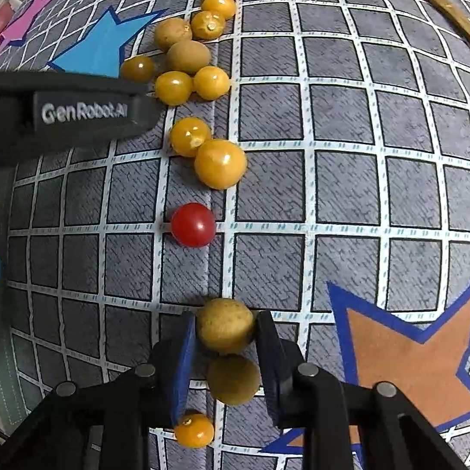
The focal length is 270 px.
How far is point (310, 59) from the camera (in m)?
0.120
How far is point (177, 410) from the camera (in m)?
0.066
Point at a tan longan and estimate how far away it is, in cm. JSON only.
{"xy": [226, 325], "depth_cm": 10.8}
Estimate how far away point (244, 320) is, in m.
0.111
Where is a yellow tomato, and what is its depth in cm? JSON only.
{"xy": [193, 430], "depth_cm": 11.8}
